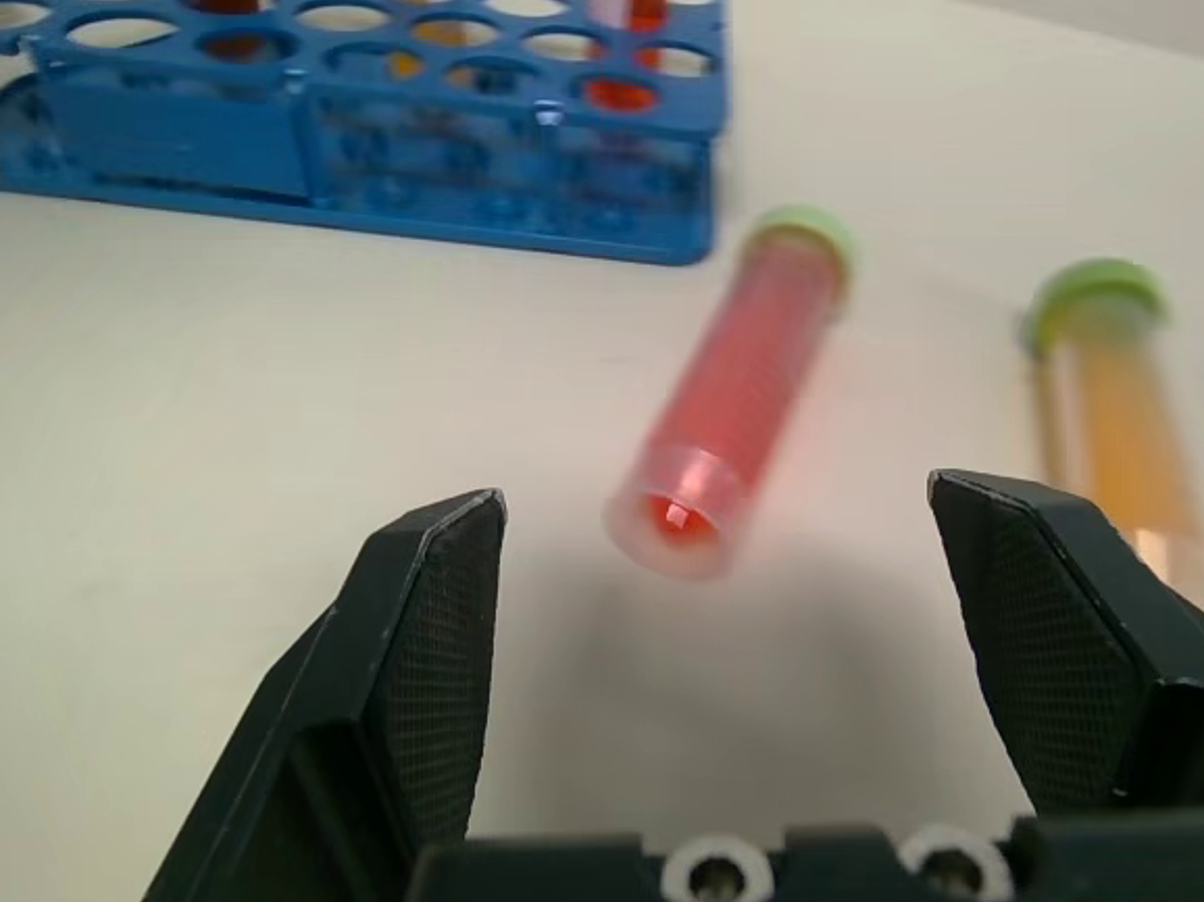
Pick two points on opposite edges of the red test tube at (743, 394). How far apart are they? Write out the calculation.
Physical span: about 2.6 cm
Edges: (687, 366), (786, 416)
Span in pixels = sqrt((786 - 687)^2 + (416 - 366)^2) = 111 px
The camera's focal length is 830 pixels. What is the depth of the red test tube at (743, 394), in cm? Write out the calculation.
Depth = focal length * physical span / span in pixels = 830 * 2.6 / 111 = 19.4 cm
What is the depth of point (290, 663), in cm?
6.5
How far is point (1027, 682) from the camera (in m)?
0.079
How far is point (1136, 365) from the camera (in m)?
0.214
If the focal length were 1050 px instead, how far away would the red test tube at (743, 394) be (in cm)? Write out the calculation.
Depth = focal length * physical span / span in pixels = 1050 * 2.6 / 111 = 24.6 cm
